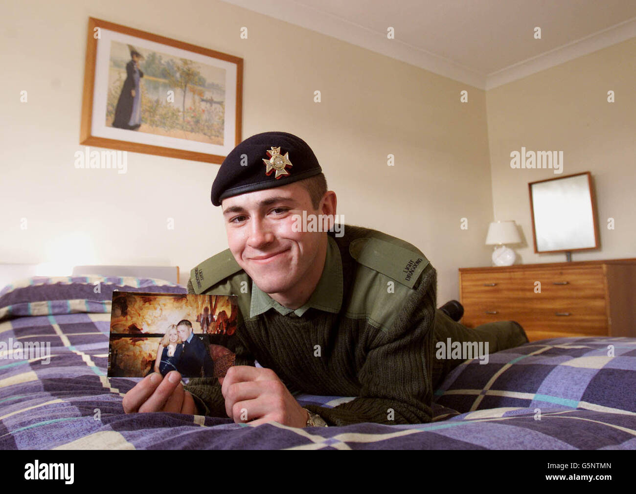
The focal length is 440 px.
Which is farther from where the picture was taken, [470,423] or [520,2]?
[520,2]

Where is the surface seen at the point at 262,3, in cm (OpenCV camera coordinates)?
(-38, -170, 308)

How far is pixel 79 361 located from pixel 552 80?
4287 mm

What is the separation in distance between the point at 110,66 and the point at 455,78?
3109 millimetres

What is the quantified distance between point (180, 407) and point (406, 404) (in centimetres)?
43

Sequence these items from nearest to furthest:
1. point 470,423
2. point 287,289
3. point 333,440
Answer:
point 333,440 < point 470,423 < point 287,289

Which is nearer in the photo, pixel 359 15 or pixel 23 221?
pixel 23 221

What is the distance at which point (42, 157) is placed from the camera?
2.30 meters

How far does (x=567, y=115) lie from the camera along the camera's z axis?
382cm

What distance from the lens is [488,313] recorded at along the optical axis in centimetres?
358

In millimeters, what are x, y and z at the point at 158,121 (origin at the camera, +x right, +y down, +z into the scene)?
(-947, -749, 2621)

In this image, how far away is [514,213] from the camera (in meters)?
4.18

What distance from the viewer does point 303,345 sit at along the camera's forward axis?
102cm

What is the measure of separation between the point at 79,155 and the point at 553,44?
378cm

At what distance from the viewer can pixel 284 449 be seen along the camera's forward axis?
1.52 feet

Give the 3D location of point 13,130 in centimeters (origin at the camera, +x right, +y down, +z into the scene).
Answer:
(-155, -59, 224)

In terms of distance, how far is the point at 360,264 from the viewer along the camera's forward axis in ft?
3.46

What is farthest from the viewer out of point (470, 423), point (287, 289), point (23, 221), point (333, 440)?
point (23, 221)

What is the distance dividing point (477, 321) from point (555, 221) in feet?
3.60

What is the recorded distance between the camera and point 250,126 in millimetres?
2977

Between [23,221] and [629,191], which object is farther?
[629,191]

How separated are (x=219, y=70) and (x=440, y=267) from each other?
2392mm

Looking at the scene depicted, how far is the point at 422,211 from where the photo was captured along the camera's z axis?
12.6 ft
